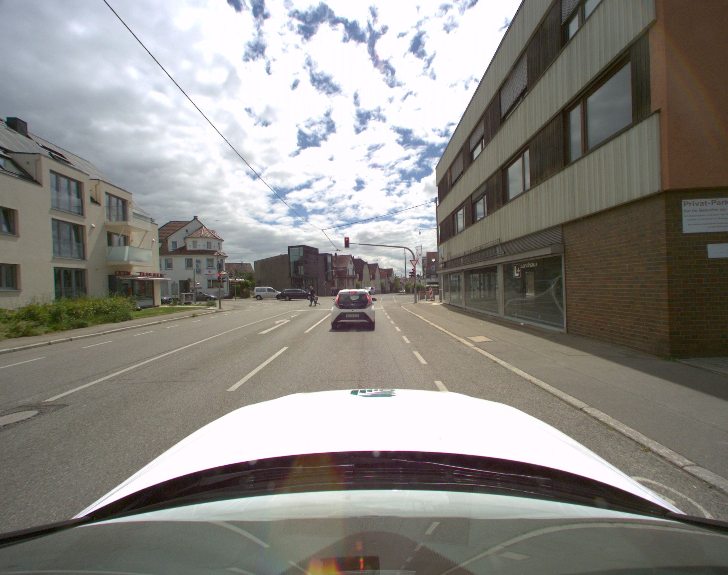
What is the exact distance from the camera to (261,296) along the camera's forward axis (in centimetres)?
3768

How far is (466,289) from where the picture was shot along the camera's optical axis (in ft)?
52.8

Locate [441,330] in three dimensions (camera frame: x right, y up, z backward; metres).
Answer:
(2.55, -1.55, -9.57)

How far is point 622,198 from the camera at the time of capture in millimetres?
5572

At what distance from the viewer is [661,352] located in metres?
5.04

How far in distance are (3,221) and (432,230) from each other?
32.6 m

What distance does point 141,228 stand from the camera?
2048cm

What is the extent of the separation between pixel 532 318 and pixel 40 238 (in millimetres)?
24492

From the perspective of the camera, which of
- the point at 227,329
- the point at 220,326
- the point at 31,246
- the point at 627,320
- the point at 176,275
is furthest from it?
the point at 176,275

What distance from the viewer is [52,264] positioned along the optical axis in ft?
50.9

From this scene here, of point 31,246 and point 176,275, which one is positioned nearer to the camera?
point 31,246

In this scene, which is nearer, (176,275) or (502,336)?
(502,336)

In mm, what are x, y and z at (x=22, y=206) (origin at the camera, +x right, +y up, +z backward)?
(-17946, 4051, -14088)

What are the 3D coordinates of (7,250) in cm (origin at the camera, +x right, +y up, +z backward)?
(-1777, 170, -1338)

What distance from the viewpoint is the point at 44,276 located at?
1502 centimetres

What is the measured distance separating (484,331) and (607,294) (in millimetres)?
3303

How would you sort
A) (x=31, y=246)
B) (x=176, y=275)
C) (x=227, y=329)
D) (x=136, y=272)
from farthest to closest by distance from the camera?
(x=176, y=275) → (x=136, y=272) → (x=31, y=246) → (x=227, y=329)

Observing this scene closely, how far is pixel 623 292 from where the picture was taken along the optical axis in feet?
18.9

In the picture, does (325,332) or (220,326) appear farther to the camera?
(220,326)

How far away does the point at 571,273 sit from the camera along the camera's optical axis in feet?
23.9

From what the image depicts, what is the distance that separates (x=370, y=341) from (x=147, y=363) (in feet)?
16.8

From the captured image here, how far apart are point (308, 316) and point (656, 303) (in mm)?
13222

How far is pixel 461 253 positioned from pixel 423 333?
8.43 meters
